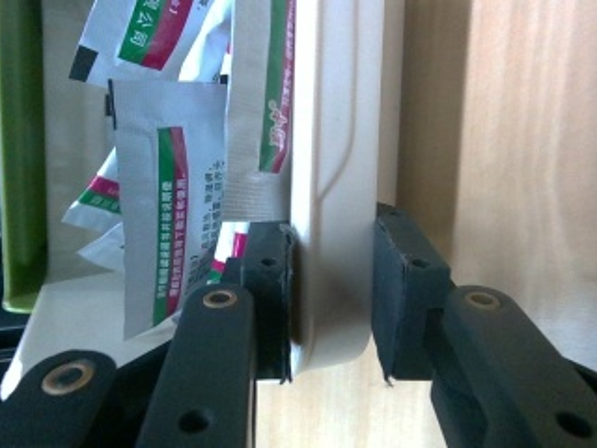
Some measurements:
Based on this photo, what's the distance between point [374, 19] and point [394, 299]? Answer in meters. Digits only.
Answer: 0.062
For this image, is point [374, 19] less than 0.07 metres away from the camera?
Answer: no
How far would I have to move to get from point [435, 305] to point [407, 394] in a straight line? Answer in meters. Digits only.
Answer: 0.085
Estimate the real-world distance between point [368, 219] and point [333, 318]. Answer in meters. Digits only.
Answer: 0.024
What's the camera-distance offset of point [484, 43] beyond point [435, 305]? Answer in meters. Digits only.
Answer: 0.038
